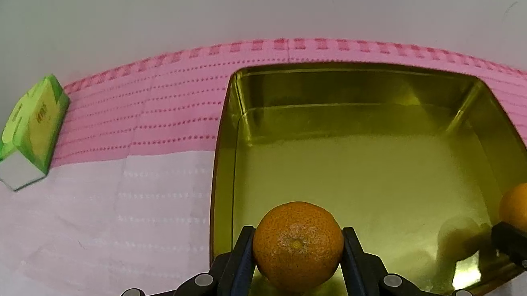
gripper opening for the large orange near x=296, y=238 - 3.9 centimeters
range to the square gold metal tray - 19.7 centimeters
